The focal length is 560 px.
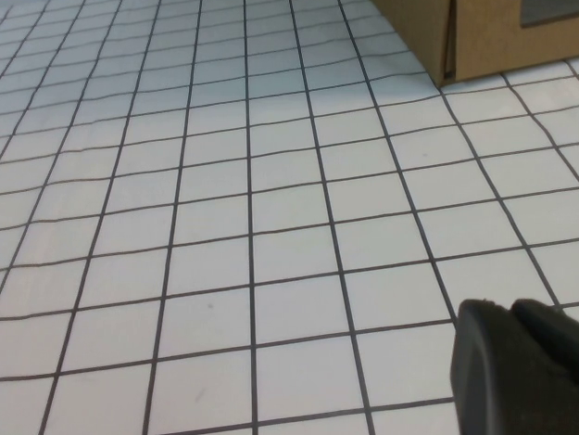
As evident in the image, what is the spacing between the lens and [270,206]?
343 mm

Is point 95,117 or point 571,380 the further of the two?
point 95,117

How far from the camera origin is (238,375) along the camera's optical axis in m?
0.26

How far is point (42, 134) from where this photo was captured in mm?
443

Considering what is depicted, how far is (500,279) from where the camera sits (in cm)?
27.9

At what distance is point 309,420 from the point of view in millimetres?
236

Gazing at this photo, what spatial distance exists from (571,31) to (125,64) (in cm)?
36.8

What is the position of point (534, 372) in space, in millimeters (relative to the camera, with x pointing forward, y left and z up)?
(88, -38, -24)

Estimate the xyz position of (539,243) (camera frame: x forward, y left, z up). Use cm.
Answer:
(29.4, -12.9, -1.3)

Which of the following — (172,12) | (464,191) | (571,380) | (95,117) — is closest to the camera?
(571,380)

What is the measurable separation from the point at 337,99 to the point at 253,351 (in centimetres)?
22.8

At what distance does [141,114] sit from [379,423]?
313 mm

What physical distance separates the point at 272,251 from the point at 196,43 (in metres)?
0.30

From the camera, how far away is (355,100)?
422mm

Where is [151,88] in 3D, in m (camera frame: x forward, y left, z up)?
(0.478, 0.117, 0.109)

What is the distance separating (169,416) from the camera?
245 millimetres

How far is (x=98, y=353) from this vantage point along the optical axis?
27.6 centimetres

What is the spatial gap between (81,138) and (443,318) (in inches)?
11.94

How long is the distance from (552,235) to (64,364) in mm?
256

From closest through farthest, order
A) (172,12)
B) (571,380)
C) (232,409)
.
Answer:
(571,380) → (232,409) → (172,12)

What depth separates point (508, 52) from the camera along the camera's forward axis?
1.329 feet

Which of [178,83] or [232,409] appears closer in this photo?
[232,409]
